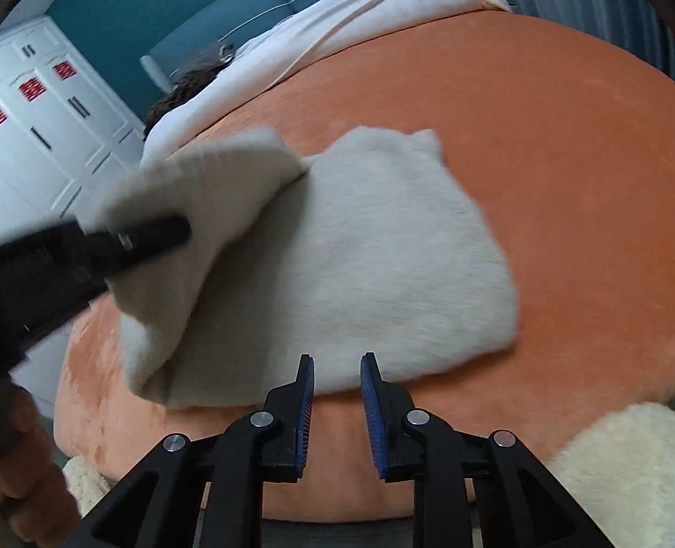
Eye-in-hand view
How far off is the spot @ [378, 269] from whoever took this picture? Roughly 6.8 inches
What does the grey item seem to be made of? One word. Fabric
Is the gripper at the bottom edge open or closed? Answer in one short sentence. The gripper is open.
What's the camera depth reading for the point at [510, 238]? Roughly 6.7 inches
What's the 3D distance the point at [512, 157] to the spot @ [378, 269]? Roughly 6.8 inches
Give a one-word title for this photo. Folding
What's the range from the camera to the point at [122, 268]? Roughly 4.4 inches
